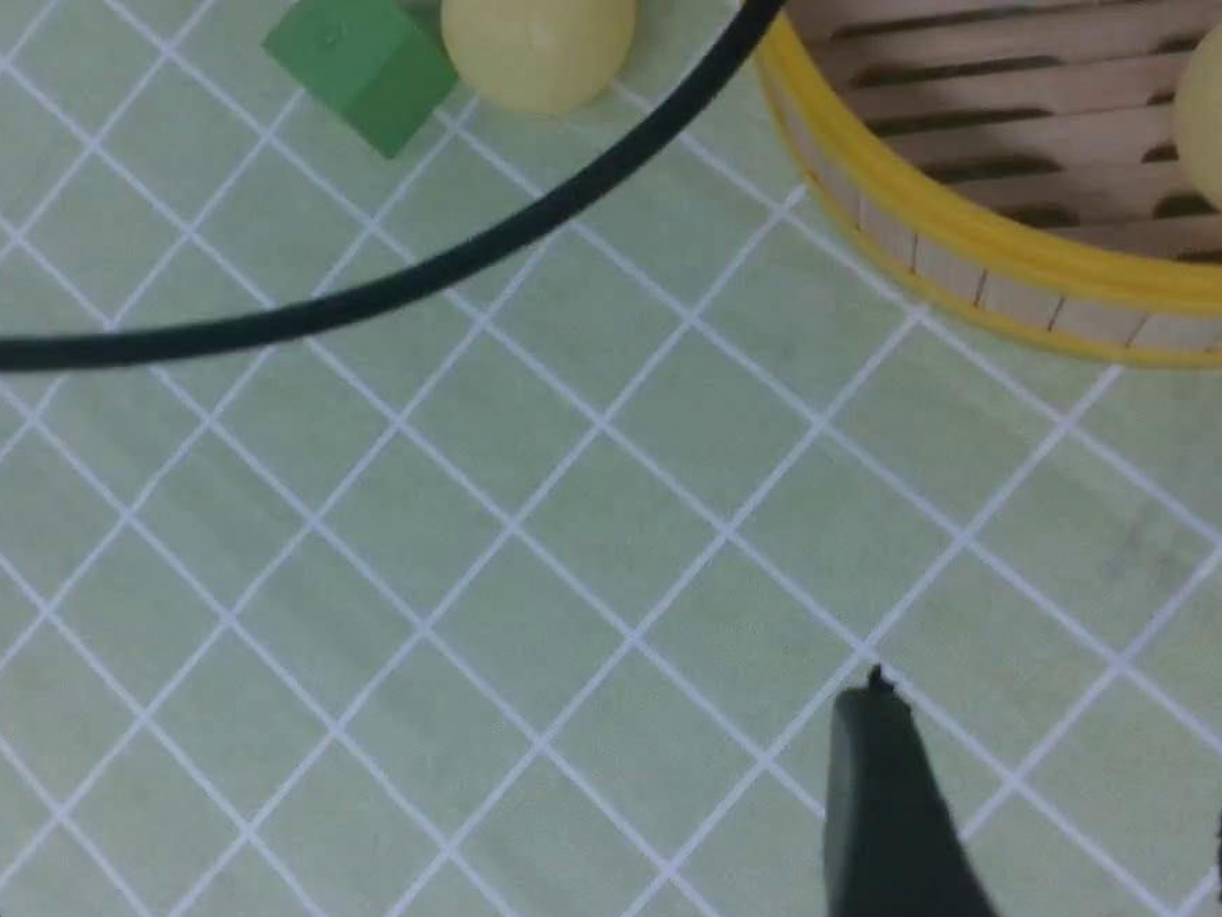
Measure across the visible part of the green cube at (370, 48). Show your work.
True size: about 3.4 cm
Opposite edges: (324, 103), (403, 11)
Size in pixels = sqrt((403 - 324)^2 + (103 - 11)^2) = 121 px
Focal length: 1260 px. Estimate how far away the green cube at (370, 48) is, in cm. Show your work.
Depth = focal length * true size / size in pixels = 1260 * 3.4 / 121 = 35.4 cm
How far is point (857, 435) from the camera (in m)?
0.341
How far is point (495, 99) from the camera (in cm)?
36.3
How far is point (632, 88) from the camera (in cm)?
37.1
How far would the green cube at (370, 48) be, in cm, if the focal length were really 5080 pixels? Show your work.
Depth = focal length * true size / size in pixels = 5080 * 3.4 / 121 = 142.7 cm
